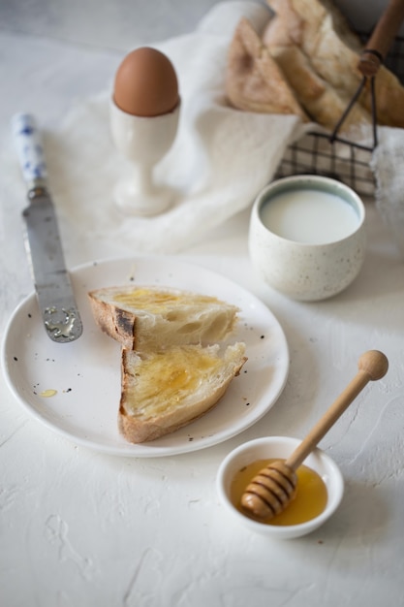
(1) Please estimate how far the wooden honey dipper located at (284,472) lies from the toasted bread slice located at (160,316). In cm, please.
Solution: ~13.7 cm
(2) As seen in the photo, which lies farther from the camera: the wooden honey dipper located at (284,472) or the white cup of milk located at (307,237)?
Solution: the white cup of milk
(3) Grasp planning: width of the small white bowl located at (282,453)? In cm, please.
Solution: ~7.0 cm
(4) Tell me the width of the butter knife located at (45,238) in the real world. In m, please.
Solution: ~0.023 m
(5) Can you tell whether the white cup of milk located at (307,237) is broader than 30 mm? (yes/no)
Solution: yes
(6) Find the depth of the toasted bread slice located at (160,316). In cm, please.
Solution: ~74.6 cm
